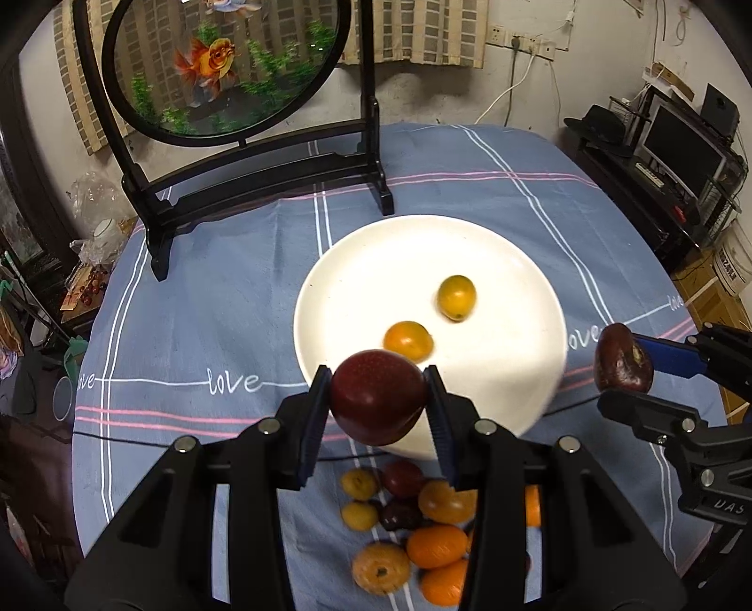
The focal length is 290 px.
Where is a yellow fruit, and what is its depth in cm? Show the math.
Location: (455, 298)
Edges: (447, 316), (466, 277)
Apparent size = √((466 − 447)² + (316 − 277)²) = 43 px
True size ≈ 4.1 cm
Depth = focal length × true size / apparent size = 290 × 4.1 / 43 = 27.7 cm
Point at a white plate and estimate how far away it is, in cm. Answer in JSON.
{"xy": [382, 274], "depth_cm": 30.6}
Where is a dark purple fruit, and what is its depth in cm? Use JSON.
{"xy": [379, 393], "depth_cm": 9.5}
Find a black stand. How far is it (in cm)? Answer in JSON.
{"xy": [246, 191], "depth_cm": 36.4}
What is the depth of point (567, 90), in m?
0.80
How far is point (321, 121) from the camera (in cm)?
89.3
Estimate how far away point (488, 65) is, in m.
0.74
